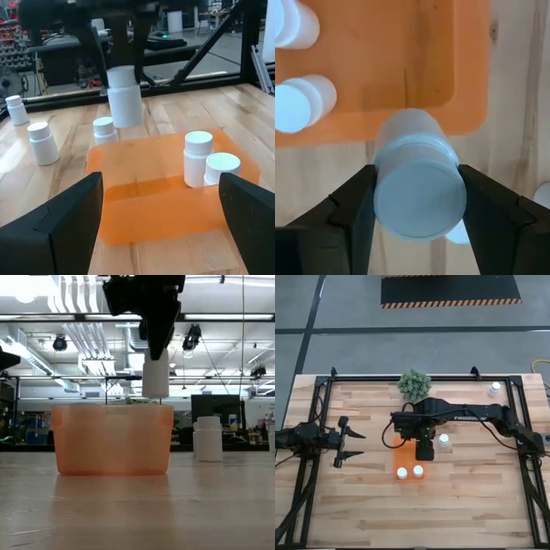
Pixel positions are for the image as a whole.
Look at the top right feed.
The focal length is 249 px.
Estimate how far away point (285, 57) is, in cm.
23.4
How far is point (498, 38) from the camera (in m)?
0.229
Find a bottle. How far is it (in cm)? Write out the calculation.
Pixel: (418, 183)
Edges: (377, 174), (460, 174)
Size in the image = 460 − 377 = 83 px
Physical size ≈ 3.1 cm
Distance from the camera = focal length × physical size / size in the image = 249 × 3.1 / 83 = 9.3 cm
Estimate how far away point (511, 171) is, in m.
0.269
